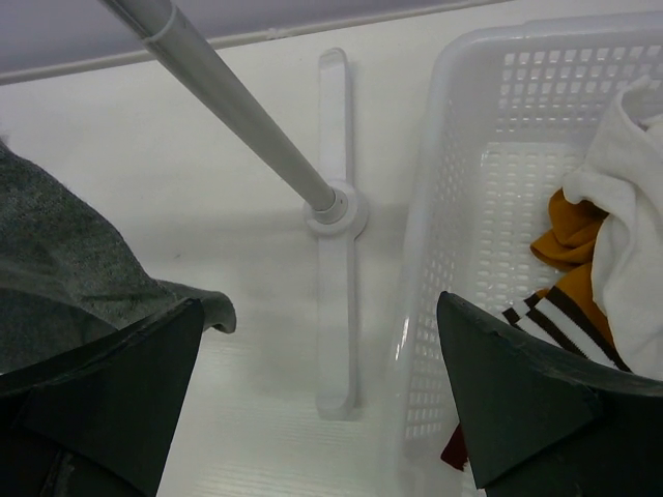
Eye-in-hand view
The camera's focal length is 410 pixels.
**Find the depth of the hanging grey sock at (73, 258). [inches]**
6 in

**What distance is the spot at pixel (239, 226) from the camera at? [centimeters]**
44 cm

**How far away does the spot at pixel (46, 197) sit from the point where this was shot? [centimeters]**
14 cm

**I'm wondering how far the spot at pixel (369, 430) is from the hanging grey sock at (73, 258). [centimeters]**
28 cm

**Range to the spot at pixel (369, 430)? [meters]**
0.34 m

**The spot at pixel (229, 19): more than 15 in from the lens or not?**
yes

